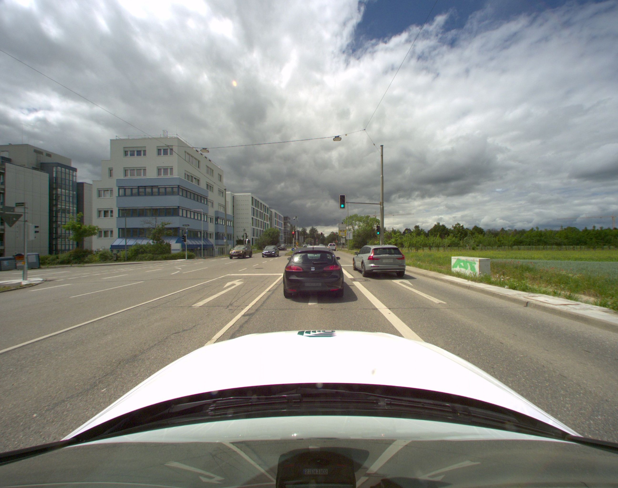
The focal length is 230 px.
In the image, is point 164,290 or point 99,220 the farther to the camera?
point 99,220

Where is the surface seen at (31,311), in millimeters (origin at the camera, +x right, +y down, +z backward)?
(-7057, 1706, -5792)

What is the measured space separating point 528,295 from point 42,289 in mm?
16925

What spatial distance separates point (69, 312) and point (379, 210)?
21102 mm

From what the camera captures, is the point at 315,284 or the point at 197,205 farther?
the point at 197,205

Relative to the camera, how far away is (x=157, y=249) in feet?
101

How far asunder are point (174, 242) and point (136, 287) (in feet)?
115

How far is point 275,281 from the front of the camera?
371 inches

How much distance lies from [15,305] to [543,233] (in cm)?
8555

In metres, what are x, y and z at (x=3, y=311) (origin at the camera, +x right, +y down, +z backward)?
(-8.11, 1.76, -6.05)

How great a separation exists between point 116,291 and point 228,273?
5.06 m

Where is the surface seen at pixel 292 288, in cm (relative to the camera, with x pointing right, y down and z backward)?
(-56, 120, -619)

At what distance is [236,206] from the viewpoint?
78.6m

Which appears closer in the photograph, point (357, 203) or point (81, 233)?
point (357, 203)

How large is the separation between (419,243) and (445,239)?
24.4ft

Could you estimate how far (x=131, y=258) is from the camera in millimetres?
30294

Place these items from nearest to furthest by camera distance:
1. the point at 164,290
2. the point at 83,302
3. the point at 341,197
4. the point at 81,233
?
the point at 83,302 < the point at 164,290 < the point at 341,197 < the point at 81,233

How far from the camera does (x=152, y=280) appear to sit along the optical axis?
10.8m

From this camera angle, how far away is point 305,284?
6.26 metres

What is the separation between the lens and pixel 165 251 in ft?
102

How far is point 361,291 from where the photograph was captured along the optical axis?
24.1 ft

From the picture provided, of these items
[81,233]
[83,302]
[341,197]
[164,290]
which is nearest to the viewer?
[83,302]

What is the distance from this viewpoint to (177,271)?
14.8 m
